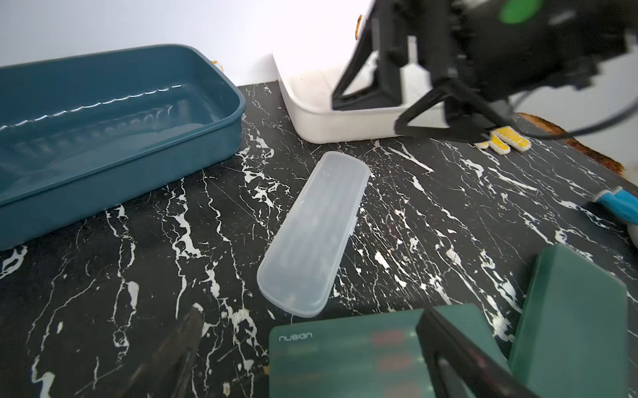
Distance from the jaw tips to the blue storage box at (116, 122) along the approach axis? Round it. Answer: 12 inches
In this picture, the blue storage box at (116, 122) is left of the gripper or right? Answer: Left
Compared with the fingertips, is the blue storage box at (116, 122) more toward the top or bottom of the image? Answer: Top
